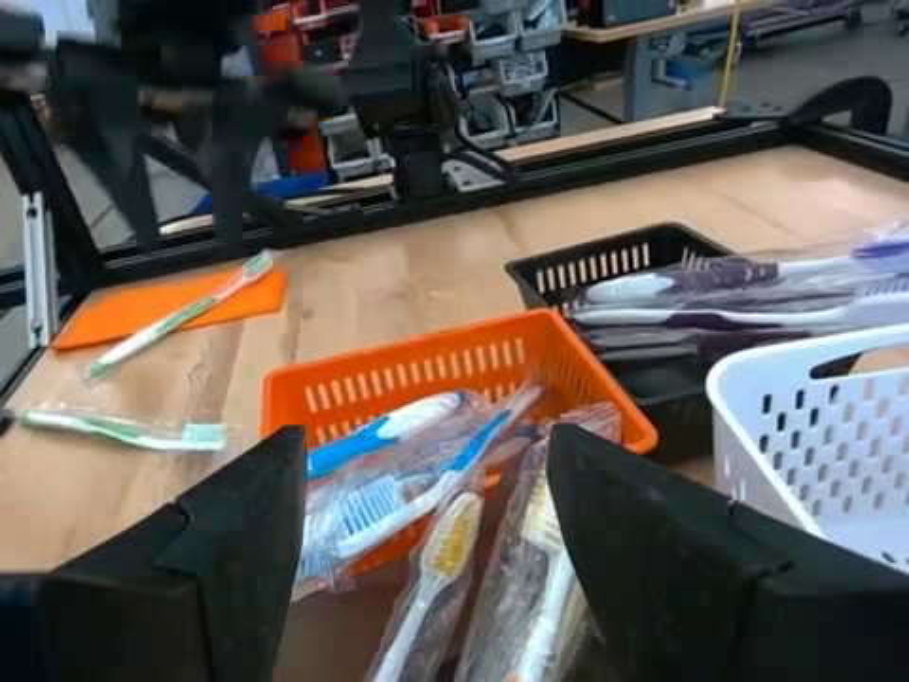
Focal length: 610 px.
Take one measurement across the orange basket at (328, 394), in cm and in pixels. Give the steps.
Real size ~ 16.3 cm
Edge pixels: (268, 376), (615, 382)
Size in pixels = sqrt((615 - 268)**2 + (382 - 376)**2) = 347 px
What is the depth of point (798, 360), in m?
0.207
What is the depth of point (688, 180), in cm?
56.5
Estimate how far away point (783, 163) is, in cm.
55.4
